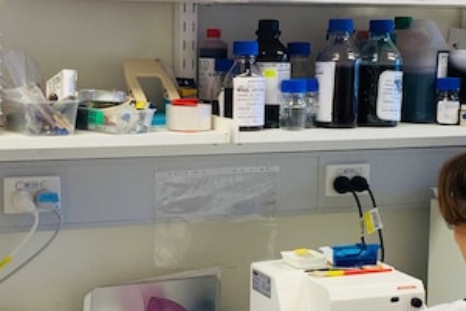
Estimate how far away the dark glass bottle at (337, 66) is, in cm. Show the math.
Edges: (338, 17), (335, 127)
Real span ≈ 23.6 cm
Span in pixels = √((338 - 335)² + (127 - 17)²) = 110 px
Focal length ≈ 1000 px
Distance from the camera = focal length × real span / span in pixels = 1000 × 23.6 / 110 = 214.5 cm
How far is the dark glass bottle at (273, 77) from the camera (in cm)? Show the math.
Edges: (265, 19), (278, 127)
Real span ≈ 23.0 cm
Span in pixels = √((278 - 265)² + (127 - 19)²) = 109 px
Distance from the camera = focal length × real span / span in pixels = 1000 × 23.0 / 109 = 211.0 cm
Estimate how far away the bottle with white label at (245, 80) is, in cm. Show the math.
Edges: (242, 40), (242, 131)
Real span ≈ 18.2 cm
Span in pixels = 131 - 40 = 91 px
Distance from the camera = focal length × real span / span in pixels = 1000 × 18.2 / 91 = 200.0 cm
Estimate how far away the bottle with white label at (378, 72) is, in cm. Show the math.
Edges: (382, 19), (380, 126)
Real span ≈ 23.4 cm
Span in pixels = √((382 - 380)² + (126 - 19)²) = 107 px
Distance from the camera = focal length × real span / span in pixels = 1000 × 23.4 / 107 = 218.7 cm
